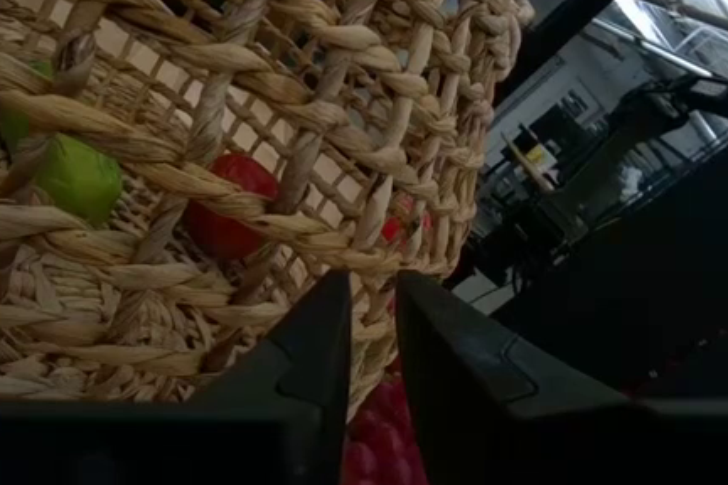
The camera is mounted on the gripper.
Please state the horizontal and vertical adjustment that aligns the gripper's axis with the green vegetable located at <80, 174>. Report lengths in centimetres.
Left 13.1 centimetres, then down 2.1 centimetres.
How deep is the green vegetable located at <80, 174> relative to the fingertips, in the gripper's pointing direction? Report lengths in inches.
Around 6.0 inches.
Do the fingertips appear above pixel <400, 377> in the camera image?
Yes.
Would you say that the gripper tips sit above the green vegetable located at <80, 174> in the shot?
No.
